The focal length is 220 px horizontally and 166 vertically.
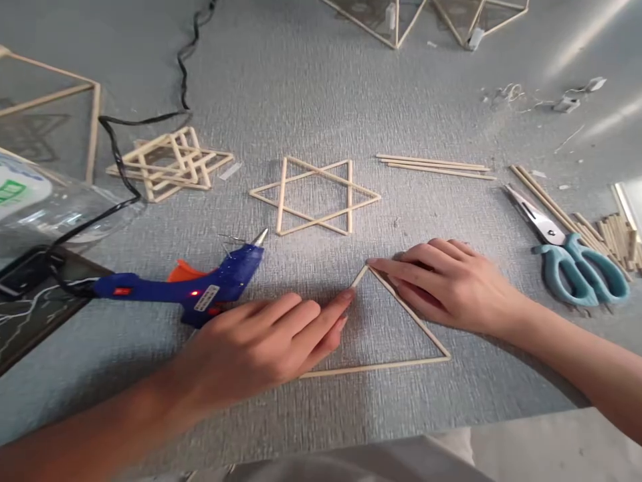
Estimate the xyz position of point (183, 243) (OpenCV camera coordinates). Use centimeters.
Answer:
(-13.6, 0.4, 26.8)

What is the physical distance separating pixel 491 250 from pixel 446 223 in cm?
6.6

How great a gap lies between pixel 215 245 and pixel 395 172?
0.232 meters

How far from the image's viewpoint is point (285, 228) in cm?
25.7

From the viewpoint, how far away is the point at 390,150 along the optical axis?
0.266 m

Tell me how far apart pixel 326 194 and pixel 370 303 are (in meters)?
0.169

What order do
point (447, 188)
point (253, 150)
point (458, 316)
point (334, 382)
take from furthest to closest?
point (253, 150)
point (447, 188)
point (334, 382)
point (458, 316)

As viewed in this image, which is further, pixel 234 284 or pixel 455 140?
pixel 455 140

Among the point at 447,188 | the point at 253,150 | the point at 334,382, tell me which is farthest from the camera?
the point at 253,150

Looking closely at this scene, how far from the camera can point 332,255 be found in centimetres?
23.9

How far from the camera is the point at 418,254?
0.189 metres

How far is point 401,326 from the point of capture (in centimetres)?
20.7

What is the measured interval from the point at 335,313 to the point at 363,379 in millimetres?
90

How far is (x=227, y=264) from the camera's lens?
0.749 ft

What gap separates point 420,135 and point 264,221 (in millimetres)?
248

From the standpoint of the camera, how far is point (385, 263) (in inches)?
8.05

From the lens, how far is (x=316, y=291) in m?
0.230

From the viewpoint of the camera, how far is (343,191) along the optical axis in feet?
0.850

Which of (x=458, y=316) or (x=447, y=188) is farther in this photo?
(x=447, y=188)

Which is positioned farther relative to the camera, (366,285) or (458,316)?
(366,285)

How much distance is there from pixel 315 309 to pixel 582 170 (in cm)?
41.9

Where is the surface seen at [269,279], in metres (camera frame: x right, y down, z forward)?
(-0.049, 0.052, 0.242)

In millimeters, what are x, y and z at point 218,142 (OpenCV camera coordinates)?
(-118, -158, 300)
